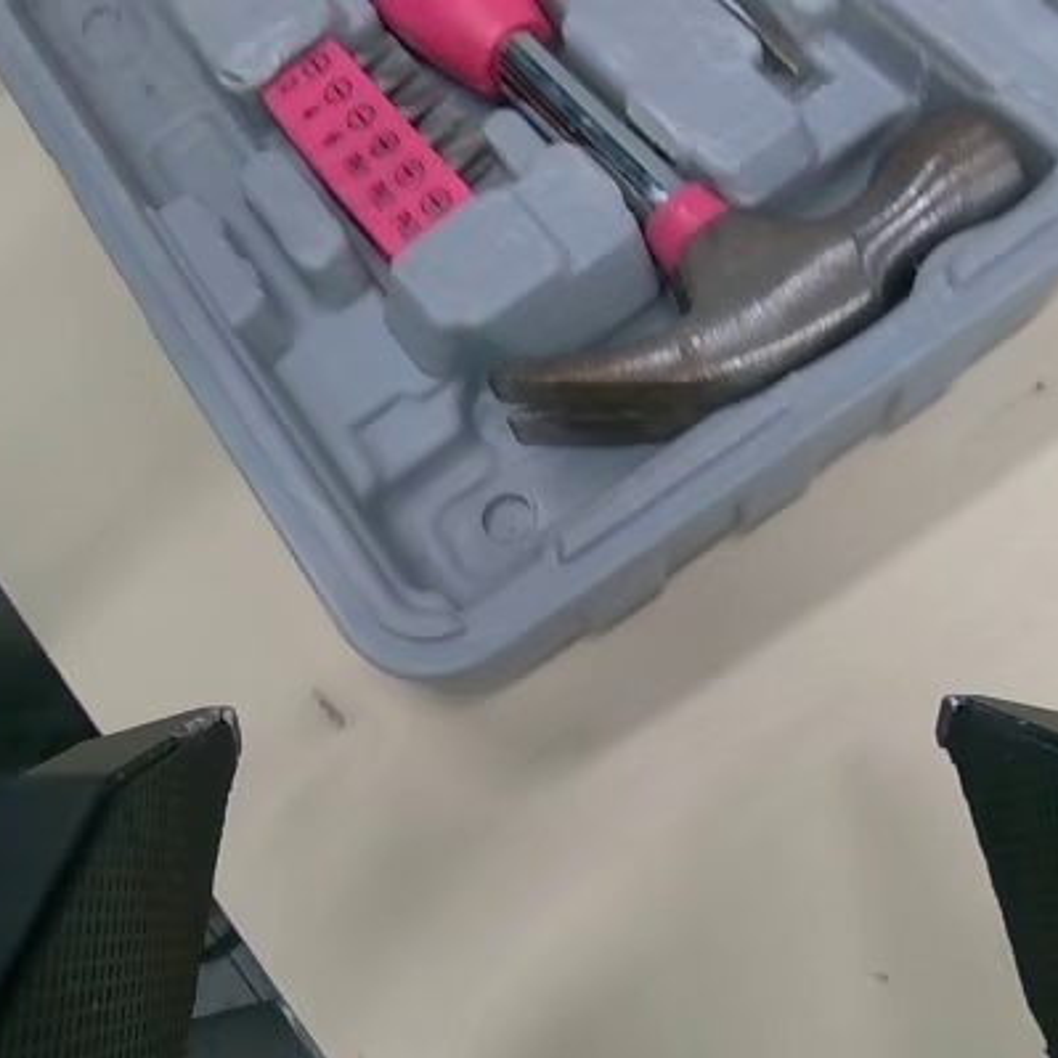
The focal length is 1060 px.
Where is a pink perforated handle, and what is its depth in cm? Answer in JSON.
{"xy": [383, 171], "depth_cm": 16.5}
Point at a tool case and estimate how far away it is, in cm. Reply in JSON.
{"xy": [465, 550], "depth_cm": 15.3}
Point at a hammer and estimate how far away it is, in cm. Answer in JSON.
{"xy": [778, 293], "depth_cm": 14.3}
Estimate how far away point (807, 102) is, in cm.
15.7
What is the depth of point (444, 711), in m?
0.15
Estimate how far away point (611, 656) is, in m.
0.15
